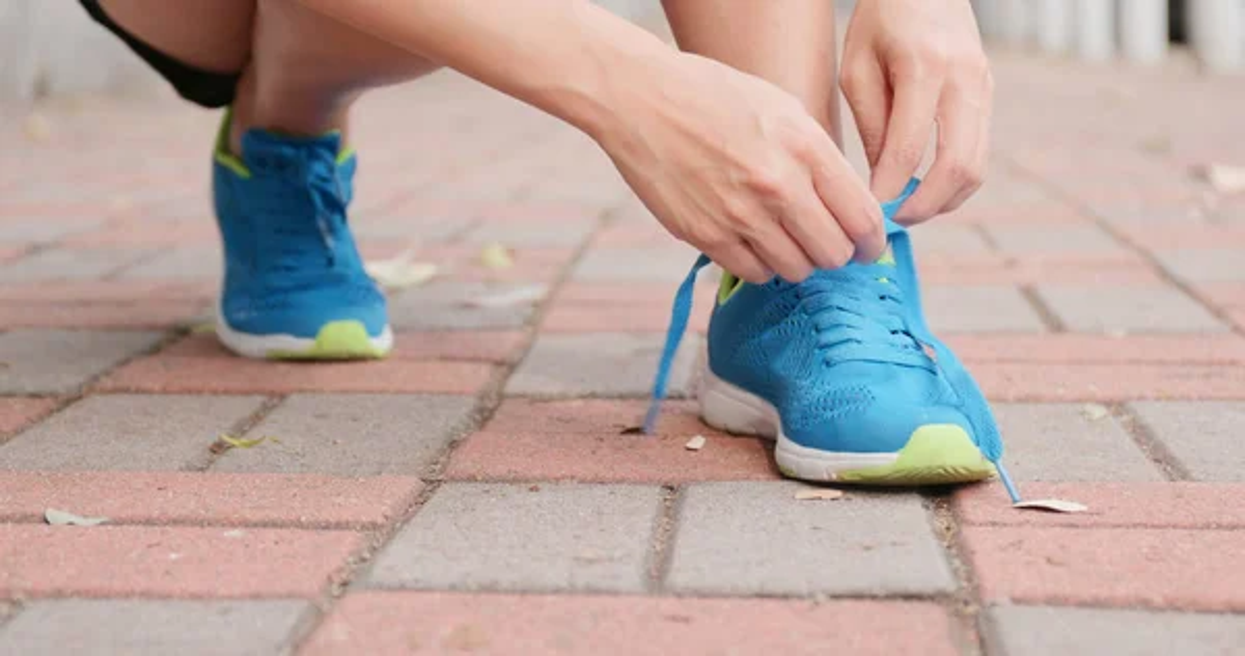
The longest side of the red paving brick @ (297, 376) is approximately 18 cm.
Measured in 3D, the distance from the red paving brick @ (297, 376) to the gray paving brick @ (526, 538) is 28 cm.
